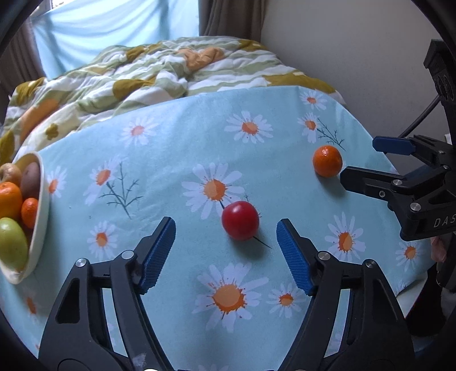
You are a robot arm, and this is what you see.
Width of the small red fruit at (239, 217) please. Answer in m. 0.029
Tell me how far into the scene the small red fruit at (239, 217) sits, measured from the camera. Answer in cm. 13.5
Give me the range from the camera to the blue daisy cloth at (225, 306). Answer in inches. 4.6
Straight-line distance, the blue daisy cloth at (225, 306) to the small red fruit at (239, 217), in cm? 8.0
